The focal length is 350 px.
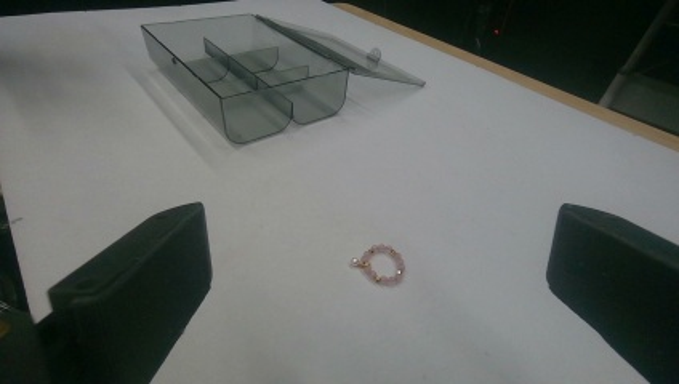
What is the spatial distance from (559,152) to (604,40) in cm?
150.2

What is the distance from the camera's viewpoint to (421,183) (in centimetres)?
27.3

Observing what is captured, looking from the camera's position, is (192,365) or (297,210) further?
(297,210)

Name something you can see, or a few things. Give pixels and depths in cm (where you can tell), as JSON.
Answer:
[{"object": "small pink bead ring", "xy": [381, 266]}, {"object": "white worktop", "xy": [497, 160], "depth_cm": 30.8}]

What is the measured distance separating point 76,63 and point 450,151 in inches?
15.75

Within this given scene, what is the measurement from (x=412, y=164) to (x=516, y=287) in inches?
4.91

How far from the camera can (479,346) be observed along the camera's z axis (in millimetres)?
176

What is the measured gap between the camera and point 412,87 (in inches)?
16.11

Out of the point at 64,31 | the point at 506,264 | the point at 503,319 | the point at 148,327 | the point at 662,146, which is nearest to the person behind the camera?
the point at 148,327

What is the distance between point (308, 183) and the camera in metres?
0.26

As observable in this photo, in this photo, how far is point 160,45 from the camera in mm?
316

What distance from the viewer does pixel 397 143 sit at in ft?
1.03

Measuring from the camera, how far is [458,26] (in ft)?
6.17

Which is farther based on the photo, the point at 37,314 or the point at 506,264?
the point at 506,264

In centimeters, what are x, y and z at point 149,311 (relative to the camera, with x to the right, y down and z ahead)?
(-3.4, 2.2, 6.3)

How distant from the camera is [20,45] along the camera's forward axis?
0.39 m

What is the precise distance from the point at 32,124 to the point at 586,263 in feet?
1.22

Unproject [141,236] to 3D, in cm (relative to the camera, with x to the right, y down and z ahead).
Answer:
(-4.0, 0.9, 6.9)
